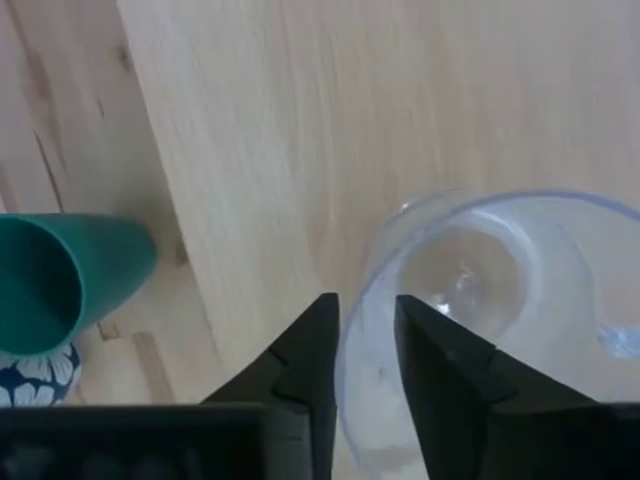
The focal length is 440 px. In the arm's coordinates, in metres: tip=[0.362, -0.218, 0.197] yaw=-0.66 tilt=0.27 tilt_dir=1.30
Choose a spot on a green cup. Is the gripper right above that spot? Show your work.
Green cup: at (47, 268)
Spot straight below the gripper: (380, 271)
Offset right in the image ≈ -0.220 m
Offset up in the image ≈ -0.021 m
Image right, in the arm's axes = (cos(yaw), sin(yaw)) = (cos(-0.66), sin(-0.66)) = (0.790, -0.613)
Image up, in the arm's axes = (-sin(yaw), cos(yaw)) = (0.613, 0.790)
Move = offset right × image right + offset up × image up = -0.220 × (0.790, -0.613) + (-0.021) × (0.613, 0.790) = (-0.187, 0.118) m
Goal = tip + move = (0.362, -0.218) + (-0.187, 0.118) = (0.175, -0.100) m
Length of the move = √((-0.187)² + 0.118²) = 0.221 m
Lined up (within 0.02 m)? 0.221 ≥ 0.02, so no
